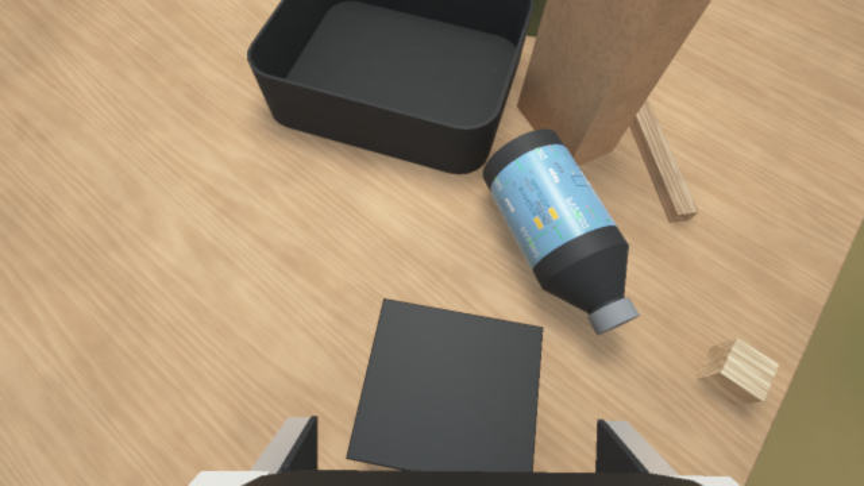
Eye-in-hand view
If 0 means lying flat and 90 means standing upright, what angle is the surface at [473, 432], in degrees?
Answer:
0
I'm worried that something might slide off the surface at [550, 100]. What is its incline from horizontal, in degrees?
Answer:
90
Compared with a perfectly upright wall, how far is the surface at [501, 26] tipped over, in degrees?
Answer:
0
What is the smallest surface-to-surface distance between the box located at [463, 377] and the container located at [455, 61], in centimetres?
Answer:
14.4
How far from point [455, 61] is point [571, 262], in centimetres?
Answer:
24.9
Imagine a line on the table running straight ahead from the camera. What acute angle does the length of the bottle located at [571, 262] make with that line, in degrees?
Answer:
25
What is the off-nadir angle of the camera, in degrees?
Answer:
25
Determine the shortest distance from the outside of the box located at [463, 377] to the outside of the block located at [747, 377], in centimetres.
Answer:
12.8
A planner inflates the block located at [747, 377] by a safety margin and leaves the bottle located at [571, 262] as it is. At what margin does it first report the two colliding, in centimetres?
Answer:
6.0
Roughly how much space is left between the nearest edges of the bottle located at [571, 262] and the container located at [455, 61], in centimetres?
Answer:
2.1
